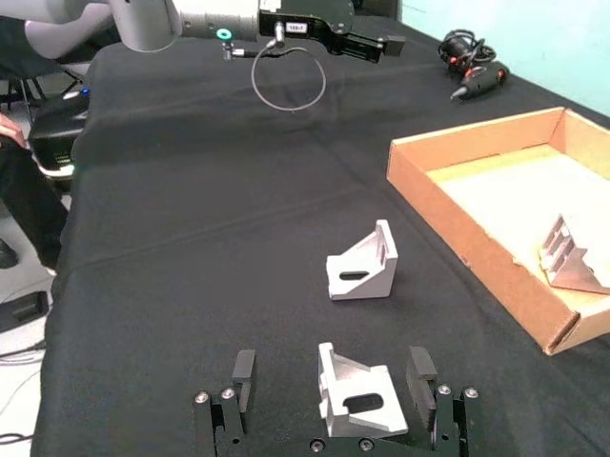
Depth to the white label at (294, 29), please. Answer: Roughly 381 mm
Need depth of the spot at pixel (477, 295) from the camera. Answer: Roughly 256 mm
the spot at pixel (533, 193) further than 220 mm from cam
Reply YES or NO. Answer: YES
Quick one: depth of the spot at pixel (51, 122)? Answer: Roughly 1542 mm
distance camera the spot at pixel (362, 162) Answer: Roughly 382 mm
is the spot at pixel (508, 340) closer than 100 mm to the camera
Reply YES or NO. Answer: NO
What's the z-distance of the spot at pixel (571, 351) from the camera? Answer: Roughly 225 mm
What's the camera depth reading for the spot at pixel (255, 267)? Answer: Roughly 279 mm
